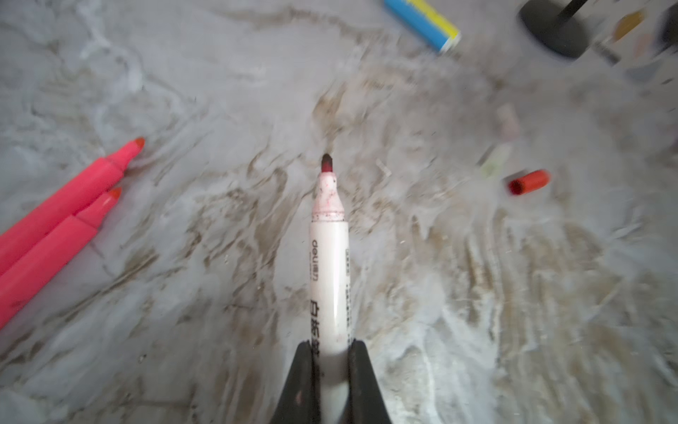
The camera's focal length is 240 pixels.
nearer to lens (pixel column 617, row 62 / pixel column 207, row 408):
pixel column 207, row 408
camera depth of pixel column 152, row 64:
19.4 centimetres
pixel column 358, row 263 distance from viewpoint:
17.5 centimetres
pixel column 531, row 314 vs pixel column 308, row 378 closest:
pixel column 308, row 378
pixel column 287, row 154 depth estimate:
19.3 centimetres
